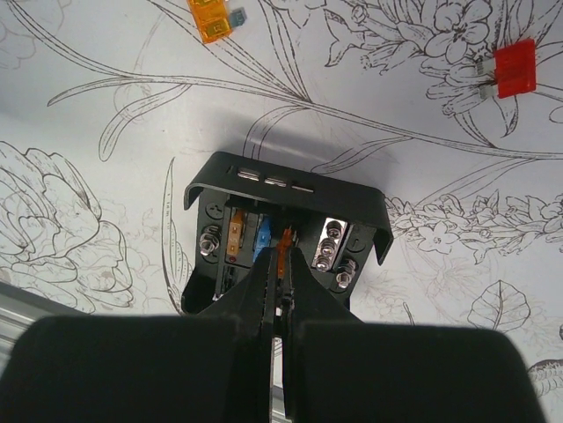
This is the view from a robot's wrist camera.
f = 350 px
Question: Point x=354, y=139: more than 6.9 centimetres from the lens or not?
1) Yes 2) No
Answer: 1

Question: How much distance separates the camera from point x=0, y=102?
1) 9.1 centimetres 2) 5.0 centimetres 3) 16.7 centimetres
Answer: 3

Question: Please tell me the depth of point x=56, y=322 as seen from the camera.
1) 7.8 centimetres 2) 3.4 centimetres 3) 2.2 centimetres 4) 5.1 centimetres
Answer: 2

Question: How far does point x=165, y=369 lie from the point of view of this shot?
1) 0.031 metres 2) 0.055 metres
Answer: 1

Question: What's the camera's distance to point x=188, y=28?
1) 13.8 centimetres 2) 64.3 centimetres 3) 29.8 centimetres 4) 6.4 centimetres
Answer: 1

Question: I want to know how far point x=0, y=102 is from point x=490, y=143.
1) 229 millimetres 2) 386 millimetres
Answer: 1

